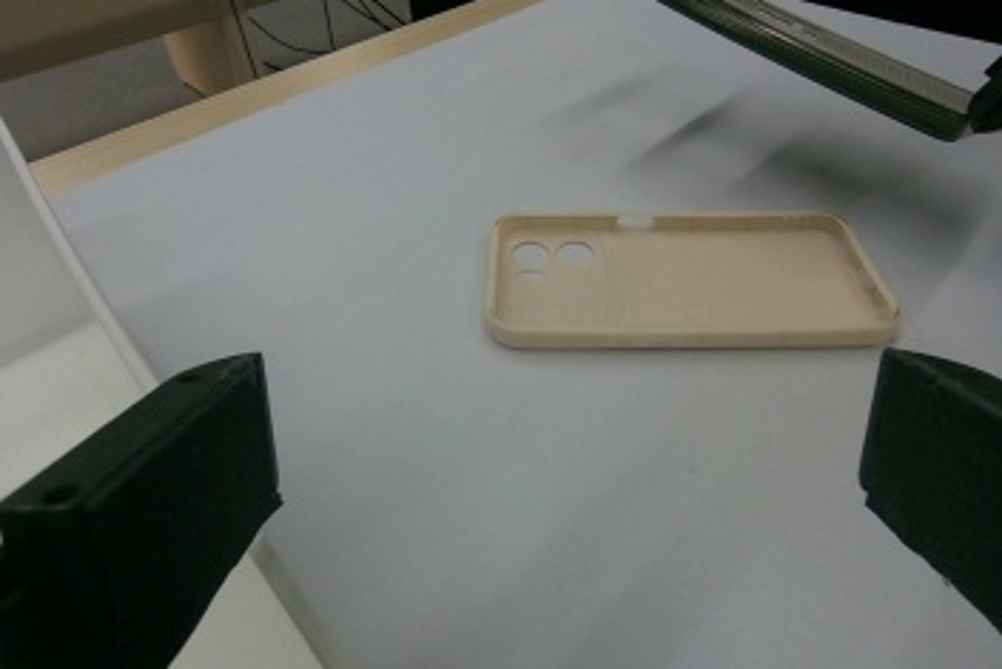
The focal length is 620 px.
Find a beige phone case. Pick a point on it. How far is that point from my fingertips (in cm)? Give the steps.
Where the fingertips would meet: pixel (569, 369), depth ≈ 11.4 cm
Beige phone case: pixel (684, 280), depth ≈ 28.1 cm
Forward = object depth - fingertip depth = 28.1 - 11.4 = 16.7 cm
Right of the fingertips ≈ 6.6 cm
Down from the fingertips ≈ -2.9 cm
Total distance = √(forward² + right² + down²) = √(16.7² + 6.6² + (-2.9)²) = 18.2 cm
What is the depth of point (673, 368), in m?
0.245
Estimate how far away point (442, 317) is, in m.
0.268
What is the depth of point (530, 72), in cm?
44.3
